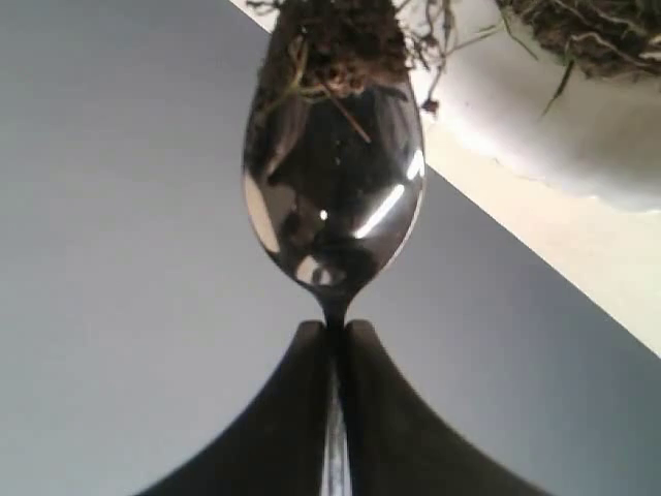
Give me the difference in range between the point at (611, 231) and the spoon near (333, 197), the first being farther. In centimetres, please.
20.0 cm

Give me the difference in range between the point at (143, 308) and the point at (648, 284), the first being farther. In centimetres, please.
27.7 cm

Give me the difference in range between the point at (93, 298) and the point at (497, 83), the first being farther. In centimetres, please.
45.8 cm

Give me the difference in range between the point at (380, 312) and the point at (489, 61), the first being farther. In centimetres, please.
52.5 cm

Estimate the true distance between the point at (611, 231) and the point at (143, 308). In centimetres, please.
49.9 cm

